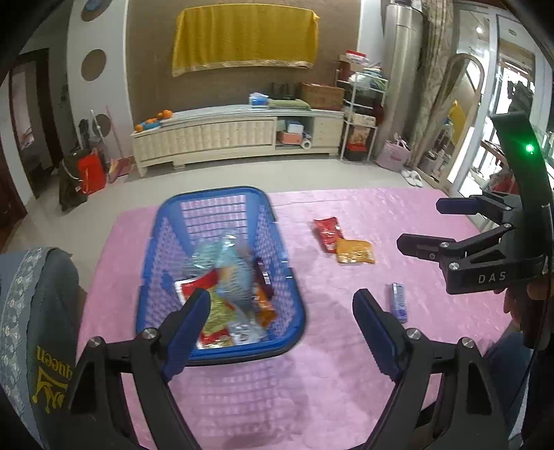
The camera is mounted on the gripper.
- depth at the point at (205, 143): 140.9 cm
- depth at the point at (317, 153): 177.7 cm
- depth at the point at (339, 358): 26.7 cm
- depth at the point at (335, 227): 45.0 cm
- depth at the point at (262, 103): 136.5 cm
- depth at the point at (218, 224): 36.6 cm
